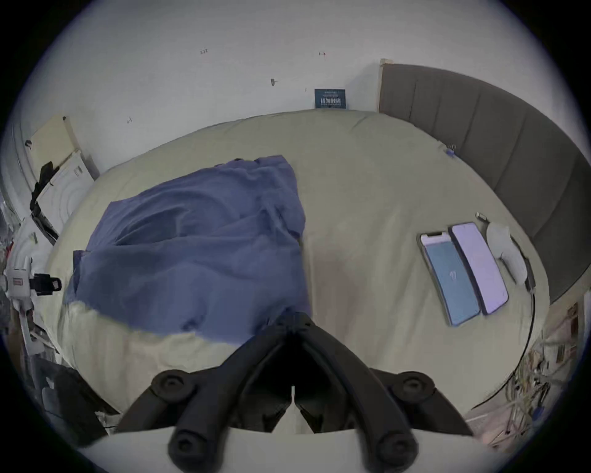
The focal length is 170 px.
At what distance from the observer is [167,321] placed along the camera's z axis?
6.37 inches

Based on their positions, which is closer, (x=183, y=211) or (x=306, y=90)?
(x=183, y=211)

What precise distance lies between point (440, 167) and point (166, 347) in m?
0.621

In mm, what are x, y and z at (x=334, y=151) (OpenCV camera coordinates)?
(94, -204, 382)

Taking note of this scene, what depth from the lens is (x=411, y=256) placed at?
20.4 cm

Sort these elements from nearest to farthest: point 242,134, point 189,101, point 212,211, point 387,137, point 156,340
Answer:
point 156,340 → point 212,211 → point 387,137 → point 242,134 → point 189,101

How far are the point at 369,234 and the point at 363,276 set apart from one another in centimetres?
6.5

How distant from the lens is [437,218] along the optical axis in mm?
236

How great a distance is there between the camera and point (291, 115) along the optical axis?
0.677 m

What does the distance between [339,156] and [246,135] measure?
360 mm

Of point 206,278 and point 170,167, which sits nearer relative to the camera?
point 206,278

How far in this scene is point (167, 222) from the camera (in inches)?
10.09

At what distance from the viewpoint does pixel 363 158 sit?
0.355 m

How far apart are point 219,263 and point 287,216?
11.1 cm

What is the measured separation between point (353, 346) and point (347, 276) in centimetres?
8.0

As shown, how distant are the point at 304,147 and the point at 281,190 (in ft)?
0.704

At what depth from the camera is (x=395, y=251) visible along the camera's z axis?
212mm

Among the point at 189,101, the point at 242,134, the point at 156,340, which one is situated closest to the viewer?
the point at 156,340

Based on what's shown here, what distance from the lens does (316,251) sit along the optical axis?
0.220 meters

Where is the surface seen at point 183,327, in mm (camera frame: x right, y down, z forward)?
(-131, 106, 160)

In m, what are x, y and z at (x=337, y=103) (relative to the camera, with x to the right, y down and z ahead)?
(0.239, -0.768, 0.795)

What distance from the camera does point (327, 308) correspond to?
0.578 feet

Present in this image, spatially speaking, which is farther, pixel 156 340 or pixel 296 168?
pixel 296 168
